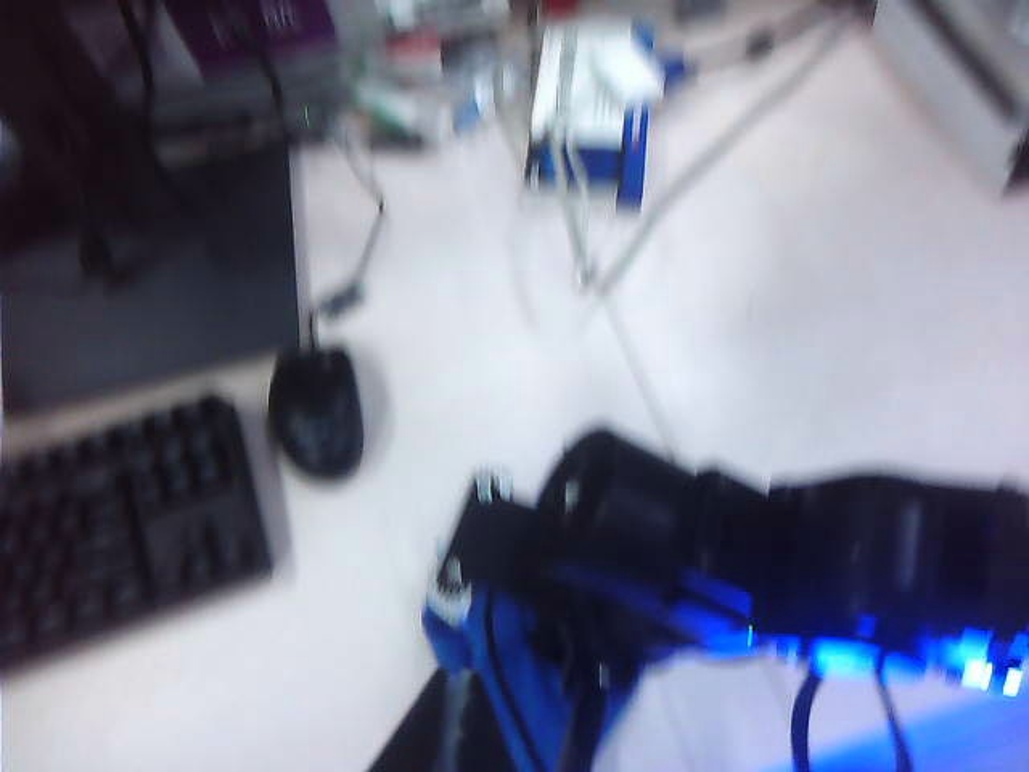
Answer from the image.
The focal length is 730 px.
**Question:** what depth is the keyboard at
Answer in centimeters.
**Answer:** 47

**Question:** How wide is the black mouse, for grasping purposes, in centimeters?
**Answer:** 6

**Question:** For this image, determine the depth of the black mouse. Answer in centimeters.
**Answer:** 50

